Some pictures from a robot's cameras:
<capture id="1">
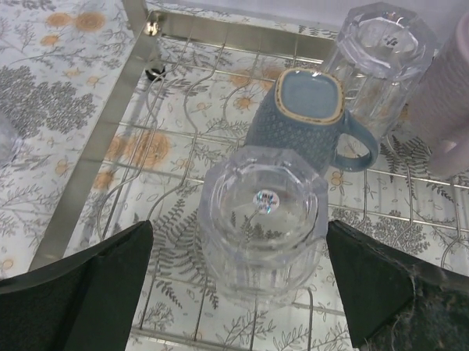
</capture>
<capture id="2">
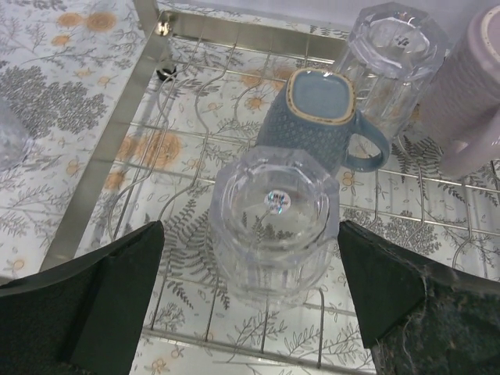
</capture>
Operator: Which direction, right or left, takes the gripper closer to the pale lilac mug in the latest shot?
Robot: Right
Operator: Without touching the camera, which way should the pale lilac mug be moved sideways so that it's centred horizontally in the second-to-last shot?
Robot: Left
